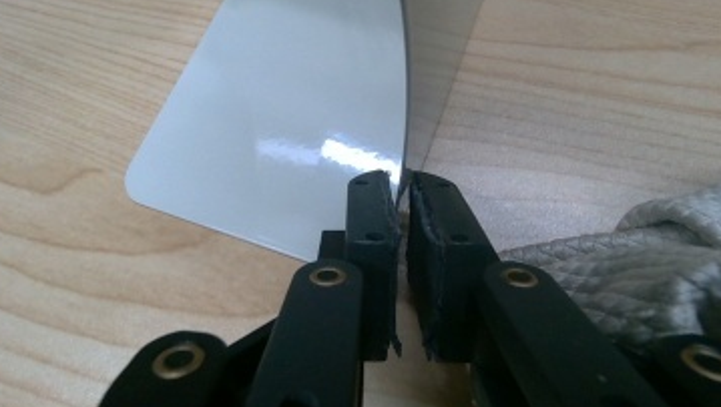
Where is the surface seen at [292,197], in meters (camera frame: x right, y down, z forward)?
(-0.019, -0.002, 0.121)

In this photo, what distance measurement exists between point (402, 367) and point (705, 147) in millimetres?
95

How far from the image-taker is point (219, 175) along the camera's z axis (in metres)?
0.129

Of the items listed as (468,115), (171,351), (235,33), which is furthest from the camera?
(235,33)

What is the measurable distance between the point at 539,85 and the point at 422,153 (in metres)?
0.040

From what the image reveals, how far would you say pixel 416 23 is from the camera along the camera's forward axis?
12.8 cm

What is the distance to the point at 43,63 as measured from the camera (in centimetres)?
15.7

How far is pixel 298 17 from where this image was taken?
140 millimetres

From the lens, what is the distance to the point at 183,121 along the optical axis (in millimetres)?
138

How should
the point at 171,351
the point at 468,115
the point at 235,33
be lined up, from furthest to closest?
1. the point at 235,33
2. the point at 468,115
3. the point at 171,351

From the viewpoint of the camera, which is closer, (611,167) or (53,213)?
(611,167)

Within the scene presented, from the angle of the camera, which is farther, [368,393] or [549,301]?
[368,393]

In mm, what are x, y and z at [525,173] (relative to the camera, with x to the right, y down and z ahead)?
(44, -8, 115)

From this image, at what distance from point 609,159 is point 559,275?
44 millimetres

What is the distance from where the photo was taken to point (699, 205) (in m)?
0.084

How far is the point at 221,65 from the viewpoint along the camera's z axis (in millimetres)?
143

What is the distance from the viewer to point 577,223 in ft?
0.356

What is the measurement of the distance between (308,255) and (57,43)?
0.428ft

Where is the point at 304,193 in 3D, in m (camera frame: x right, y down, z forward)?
(-0.015, -0.003, 0.116)

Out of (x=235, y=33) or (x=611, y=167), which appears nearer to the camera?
(x=611, y=167)

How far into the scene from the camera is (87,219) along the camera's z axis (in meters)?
0.131

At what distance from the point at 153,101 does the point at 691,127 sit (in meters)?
0.158

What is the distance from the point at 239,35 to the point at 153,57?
3.2 cm
